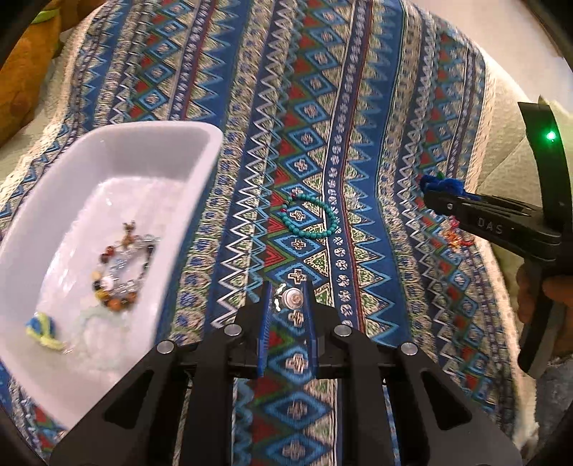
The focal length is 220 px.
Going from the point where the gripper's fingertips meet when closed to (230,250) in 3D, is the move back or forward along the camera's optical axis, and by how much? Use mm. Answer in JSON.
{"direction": "forward", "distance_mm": 63}

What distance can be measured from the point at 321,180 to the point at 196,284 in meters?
0.186

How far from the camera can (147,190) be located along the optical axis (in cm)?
22.0

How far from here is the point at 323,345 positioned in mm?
71

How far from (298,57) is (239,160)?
15.0cm

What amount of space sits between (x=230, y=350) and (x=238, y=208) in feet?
0.569

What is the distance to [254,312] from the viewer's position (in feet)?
0.287

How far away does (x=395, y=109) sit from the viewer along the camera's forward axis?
239mm

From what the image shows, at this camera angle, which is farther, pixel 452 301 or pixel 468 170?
pixel 468 170

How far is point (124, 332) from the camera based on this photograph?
0.422 feet

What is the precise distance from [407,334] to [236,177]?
0.801ft

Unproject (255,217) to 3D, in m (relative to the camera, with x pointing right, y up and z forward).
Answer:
(-0.030, 0.017, 0.220)

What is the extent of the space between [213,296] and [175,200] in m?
0.120

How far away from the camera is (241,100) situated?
222mm

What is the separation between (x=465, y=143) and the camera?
10.07 inches

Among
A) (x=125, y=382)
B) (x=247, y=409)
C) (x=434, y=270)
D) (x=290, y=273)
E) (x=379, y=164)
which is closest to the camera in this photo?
(x=125, y=382)

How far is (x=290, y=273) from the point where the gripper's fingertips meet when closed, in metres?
0.058

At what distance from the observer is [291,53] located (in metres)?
0.201

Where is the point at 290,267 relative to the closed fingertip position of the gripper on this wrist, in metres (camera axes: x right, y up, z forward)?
(0.004, 0.006, 0.061)

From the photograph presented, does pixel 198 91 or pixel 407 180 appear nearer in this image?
pixel 198 91

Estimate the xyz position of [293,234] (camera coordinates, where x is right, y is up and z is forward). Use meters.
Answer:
(0.007, -0.001, 0.215)

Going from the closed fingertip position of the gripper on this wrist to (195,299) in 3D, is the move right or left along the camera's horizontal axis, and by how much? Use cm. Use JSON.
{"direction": "left", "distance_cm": 7.2}

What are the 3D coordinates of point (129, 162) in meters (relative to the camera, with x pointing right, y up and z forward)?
(-0.196, 0.089, 0.215)

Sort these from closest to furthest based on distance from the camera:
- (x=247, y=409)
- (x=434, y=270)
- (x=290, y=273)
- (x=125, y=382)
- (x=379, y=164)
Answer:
1. (x=125, y=382)
2. (x=247, y=409)
3. (x=290, y=273)
4. (x=434, y=270)
5. (x=379, y=164)

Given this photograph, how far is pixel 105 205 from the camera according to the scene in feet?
0.645

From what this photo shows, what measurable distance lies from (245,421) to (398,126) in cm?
35.9
